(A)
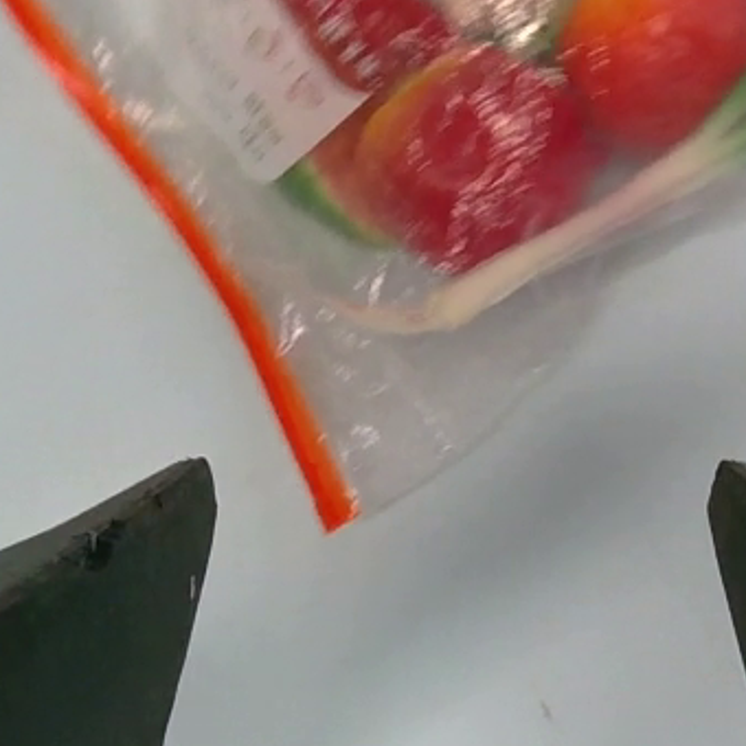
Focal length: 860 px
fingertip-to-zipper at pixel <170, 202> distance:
0.228m
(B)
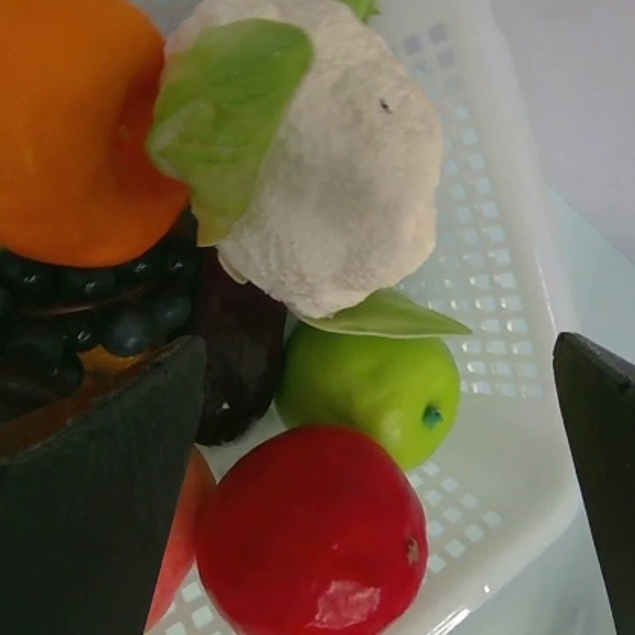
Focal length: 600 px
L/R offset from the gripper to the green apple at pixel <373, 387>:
Left: 0.003m
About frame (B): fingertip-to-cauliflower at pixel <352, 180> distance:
0.053m
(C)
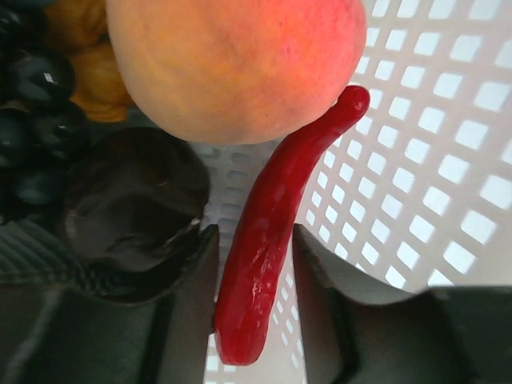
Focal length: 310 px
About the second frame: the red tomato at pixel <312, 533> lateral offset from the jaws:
Left: 0.020m
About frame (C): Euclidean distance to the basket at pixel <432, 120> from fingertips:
0.087m
